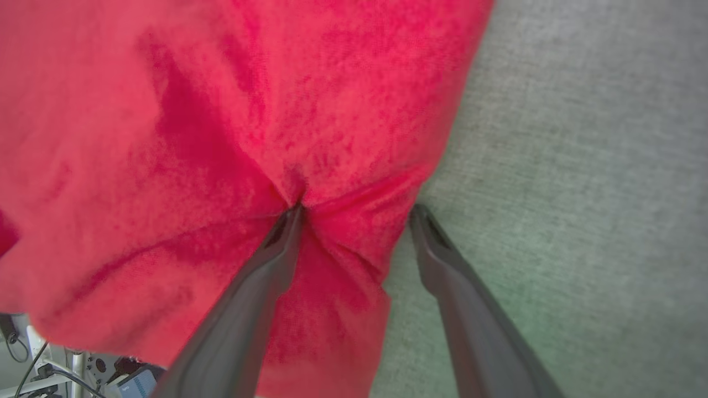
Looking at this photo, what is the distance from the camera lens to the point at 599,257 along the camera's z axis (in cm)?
7.3

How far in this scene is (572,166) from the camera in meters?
0.073

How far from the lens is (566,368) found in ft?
0.262

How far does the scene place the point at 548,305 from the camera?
0.078 meters

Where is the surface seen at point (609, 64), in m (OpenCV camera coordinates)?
(0.067, -0.034, 0.067)

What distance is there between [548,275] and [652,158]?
40 millimetres

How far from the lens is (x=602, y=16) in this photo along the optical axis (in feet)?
0.214

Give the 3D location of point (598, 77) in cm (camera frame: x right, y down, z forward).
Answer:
(6.5, -3.1, 6.8)

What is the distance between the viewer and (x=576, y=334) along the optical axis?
0.077 meters

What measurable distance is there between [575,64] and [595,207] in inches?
1.55

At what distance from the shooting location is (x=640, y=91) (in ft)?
0.212

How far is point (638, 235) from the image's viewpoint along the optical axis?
0.226 feet

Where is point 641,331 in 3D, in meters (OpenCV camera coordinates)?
(0.083, 0.040, 0.072)

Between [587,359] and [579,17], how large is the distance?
9.9 centimetres

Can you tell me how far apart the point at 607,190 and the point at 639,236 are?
0.015m

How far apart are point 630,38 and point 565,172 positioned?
0.119ft

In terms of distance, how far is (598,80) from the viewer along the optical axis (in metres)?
0.069
